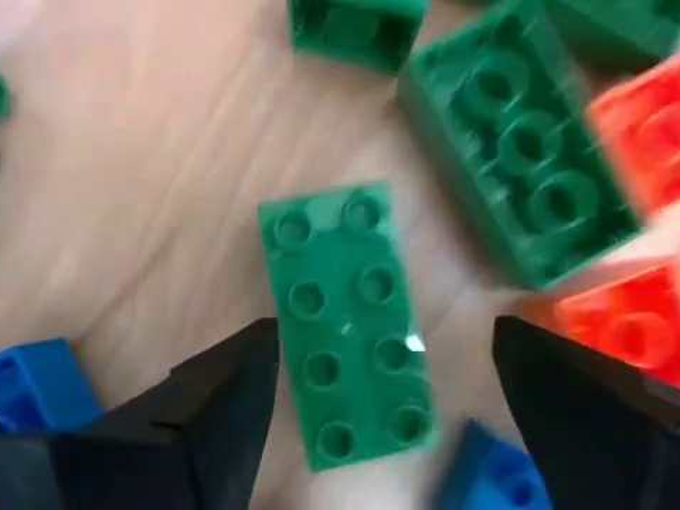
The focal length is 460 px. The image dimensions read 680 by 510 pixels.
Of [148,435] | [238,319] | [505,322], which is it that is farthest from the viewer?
[238,319]

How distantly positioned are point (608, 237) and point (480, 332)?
0.132 feet

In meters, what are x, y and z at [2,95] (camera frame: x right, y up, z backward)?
(-0.088, 0.042, -0.120)

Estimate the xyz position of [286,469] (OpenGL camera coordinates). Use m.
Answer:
(-0.014, -0.057, -0.123)

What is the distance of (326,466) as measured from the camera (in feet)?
0.327

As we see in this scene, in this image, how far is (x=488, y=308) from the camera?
127 millimetres

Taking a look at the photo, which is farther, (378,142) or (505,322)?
(378,142)

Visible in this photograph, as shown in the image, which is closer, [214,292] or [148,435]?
[148,435]

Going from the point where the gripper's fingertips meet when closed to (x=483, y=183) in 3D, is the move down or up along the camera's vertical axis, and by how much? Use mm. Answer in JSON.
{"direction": "up", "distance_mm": 36}

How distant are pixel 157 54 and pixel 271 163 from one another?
0.143 ft

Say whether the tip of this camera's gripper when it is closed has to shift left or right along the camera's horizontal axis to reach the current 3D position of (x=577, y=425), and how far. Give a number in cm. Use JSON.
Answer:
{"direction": "right", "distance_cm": 2.6}

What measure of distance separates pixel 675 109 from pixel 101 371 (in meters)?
0.161

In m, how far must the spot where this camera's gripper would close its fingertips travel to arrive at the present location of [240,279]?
0.044

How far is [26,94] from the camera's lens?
125 mm

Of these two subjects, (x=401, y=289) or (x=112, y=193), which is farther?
(x=112, y=193)

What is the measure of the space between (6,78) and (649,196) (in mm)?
171

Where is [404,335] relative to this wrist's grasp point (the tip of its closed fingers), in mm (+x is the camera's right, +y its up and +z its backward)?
(2, 1, 7)

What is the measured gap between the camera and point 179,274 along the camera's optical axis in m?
0.124

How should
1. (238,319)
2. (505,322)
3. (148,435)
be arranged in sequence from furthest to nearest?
(238,319), (505,322), (148,435)

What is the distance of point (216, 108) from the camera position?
4.99 inches

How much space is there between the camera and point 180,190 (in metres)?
0.125

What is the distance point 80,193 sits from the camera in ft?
0.407

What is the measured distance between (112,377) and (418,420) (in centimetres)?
8.0

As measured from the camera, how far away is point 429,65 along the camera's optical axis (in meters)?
0.110

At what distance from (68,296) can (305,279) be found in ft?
0.223

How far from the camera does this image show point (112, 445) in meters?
0.044

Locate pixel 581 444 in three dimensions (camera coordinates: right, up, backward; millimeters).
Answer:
(38, -30, -71)
